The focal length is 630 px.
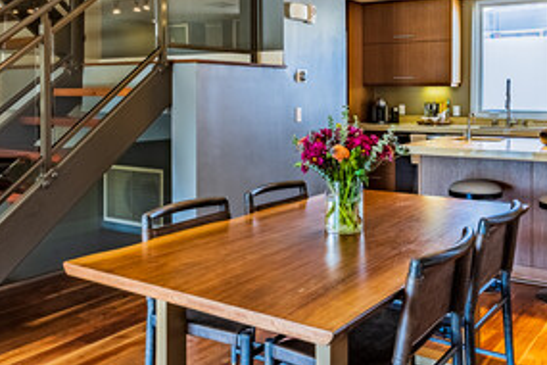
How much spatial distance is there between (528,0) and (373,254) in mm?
5324

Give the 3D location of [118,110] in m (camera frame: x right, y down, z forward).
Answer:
(-0.93, -0.44, 3.78)

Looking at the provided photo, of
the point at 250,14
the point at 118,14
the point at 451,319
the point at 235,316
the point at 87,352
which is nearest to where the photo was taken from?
the point at 235,316

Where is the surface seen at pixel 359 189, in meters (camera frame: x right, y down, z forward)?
(0.35, 0.02, 2.54)

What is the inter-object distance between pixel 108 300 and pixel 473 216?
2366 millimetres

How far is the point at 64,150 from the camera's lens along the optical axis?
11.4 feet

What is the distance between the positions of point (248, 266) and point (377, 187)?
4.99m

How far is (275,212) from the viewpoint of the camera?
2979 mm

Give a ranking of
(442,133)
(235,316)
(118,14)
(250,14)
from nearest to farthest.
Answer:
(235,316), (118,14), (250,14), (442,133)

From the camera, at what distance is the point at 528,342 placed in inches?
134

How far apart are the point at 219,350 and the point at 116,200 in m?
1.69

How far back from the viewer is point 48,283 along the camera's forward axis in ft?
14.7

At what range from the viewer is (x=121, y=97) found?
3882 mm

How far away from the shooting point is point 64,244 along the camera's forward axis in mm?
4603

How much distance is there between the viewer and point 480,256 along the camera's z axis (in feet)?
7.48

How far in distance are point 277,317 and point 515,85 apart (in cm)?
591

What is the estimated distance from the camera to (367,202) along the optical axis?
319 cm

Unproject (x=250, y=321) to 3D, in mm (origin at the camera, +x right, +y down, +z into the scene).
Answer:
(-57, 352, 1683)

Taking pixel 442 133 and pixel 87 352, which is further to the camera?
pixel 442 133

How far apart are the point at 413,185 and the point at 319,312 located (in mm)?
5166

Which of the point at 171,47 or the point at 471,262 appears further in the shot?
the point at 171,47

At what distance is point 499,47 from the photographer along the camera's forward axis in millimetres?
6759
